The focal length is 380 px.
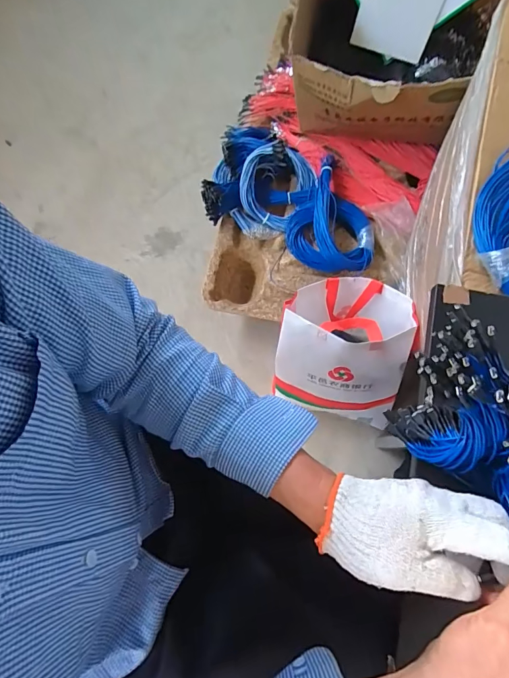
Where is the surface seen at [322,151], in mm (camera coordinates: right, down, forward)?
(194, -528, 1054)

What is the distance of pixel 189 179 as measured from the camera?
1186mm

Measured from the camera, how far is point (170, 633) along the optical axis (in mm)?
401

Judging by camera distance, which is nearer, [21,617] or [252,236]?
[21,617]

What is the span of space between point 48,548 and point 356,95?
97.0 centimetres

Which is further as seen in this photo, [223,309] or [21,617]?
[223,309]

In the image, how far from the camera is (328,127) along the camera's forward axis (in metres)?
1.015

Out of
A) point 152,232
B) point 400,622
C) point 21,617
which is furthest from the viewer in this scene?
point 152,232

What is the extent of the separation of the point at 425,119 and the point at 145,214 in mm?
847

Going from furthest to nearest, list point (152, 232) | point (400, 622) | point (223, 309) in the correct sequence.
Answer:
point (152, 232)
point (223, 309)
point (400, 622)

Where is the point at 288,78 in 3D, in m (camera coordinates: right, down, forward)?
(0.105, -0.780, 1.124)

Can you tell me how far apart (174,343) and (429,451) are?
0.845 feet

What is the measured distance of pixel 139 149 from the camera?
1258 mm

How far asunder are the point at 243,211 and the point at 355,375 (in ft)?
1.807

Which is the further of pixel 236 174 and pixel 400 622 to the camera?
pixel 236 174

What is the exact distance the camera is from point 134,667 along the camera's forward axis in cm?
38.9

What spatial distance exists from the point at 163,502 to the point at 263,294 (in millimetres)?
661

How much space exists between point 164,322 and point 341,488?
21.5 cm

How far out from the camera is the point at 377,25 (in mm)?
1029

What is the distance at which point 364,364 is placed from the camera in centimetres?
74.7

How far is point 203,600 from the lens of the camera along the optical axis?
42.5cm

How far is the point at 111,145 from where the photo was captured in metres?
1.311

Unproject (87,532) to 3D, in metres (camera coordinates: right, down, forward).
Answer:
(-0.161, 0.188, 0.386)
